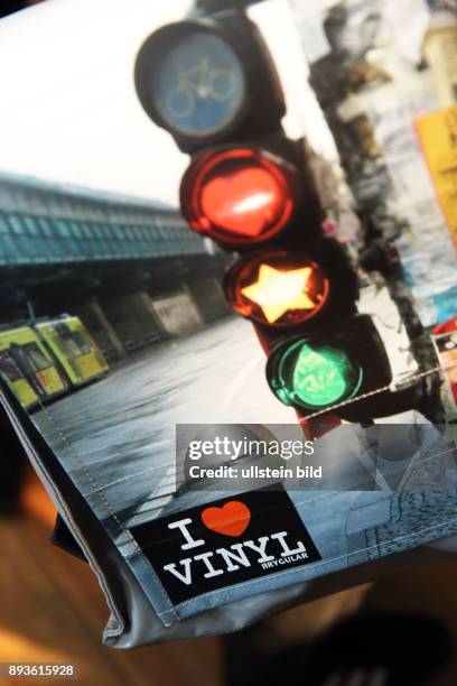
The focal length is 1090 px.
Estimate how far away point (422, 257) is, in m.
0.41
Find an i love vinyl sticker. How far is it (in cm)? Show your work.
Location: (225, 543)
Edge pixels: (147, 556), (306, 529)
Span in pixels = sqrt((306 - 147)^2 + (556 - 529)^2) = 161 px
Real span ≈ 7.0 cm
Distance from the camera = focal length * real span / span in pixels = 1090 * 7.0 / 161 = 47.4 cm
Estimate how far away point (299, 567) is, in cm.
47.9
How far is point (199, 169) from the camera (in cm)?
40.3
